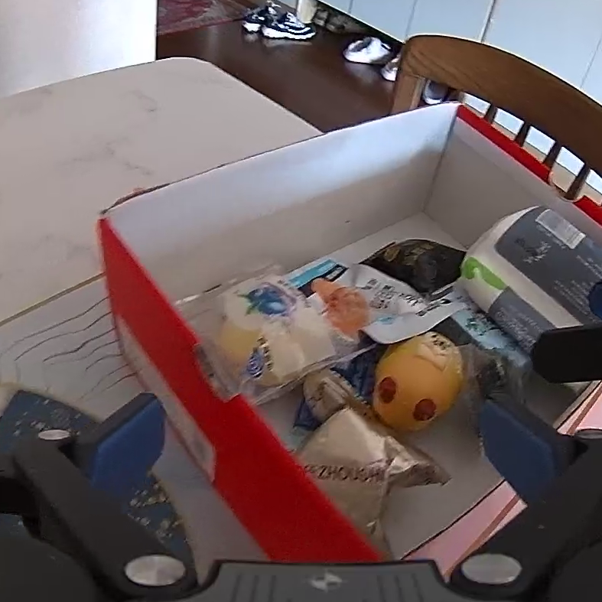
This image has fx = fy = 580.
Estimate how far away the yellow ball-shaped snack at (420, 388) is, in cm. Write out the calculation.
Real size ≈ 4.4 cm
Edge pixels: (402, 343), (433, 419)
Size in the image = sqrt((433 - 402)^2 + (419 - 343)^2) = 82 px
Distance from the camera = focal length * real size / size in the image = 580 * 4.4 / 82 = 31.1 cm
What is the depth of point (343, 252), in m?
0.430
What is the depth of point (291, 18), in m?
2.483
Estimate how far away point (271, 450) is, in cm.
20.2
